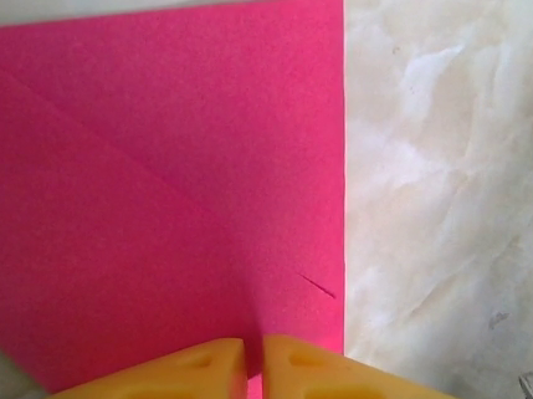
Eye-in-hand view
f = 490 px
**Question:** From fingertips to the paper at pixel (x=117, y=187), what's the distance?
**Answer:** Around 0.046 m

